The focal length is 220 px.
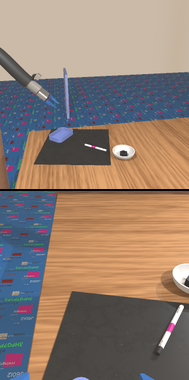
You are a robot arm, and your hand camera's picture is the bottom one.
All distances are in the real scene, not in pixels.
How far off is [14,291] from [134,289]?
1090 millimetres

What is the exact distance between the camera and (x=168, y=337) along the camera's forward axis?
0.39 metres

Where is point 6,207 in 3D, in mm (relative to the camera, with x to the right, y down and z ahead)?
(-953, -852, 2416)

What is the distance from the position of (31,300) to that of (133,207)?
32.41 inches

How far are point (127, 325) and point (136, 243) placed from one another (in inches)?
12.30

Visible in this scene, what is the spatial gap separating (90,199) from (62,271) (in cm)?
49.7

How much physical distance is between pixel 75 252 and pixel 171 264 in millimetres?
261

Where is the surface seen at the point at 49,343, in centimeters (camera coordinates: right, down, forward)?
(-7.7, 10.0, 37.8)

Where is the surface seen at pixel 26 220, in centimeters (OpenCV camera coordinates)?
(-67.1, -63.7, 217.3)

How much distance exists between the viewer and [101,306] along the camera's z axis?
1.454ft

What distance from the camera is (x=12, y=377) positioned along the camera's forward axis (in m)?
0.97

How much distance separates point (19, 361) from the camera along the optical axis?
3.391ft

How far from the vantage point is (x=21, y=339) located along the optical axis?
3.689ft

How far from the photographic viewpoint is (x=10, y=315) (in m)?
1.24

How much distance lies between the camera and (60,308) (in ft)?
1.45

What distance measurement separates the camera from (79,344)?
0.38 meters

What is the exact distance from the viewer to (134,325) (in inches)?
15.99
